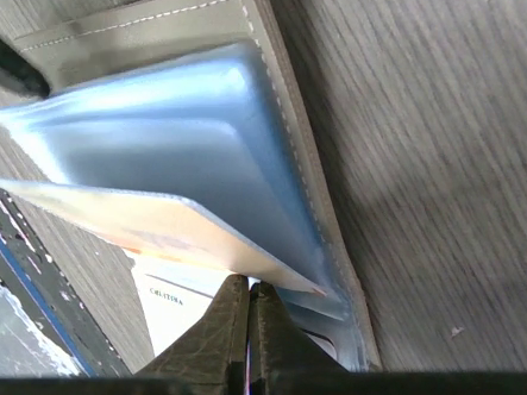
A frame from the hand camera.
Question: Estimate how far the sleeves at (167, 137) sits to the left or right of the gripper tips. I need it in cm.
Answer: left: 1.9 cm

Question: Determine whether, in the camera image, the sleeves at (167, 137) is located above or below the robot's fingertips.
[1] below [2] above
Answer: [2]

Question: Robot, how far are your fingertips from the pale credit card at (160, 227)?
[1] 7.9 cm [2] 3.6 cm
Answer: [2]

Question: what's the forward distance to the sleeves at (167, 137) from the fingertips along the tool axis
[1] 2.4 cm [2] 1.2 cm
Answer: [2]

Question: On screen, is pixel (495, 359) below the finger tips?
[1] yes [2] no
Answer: [1]

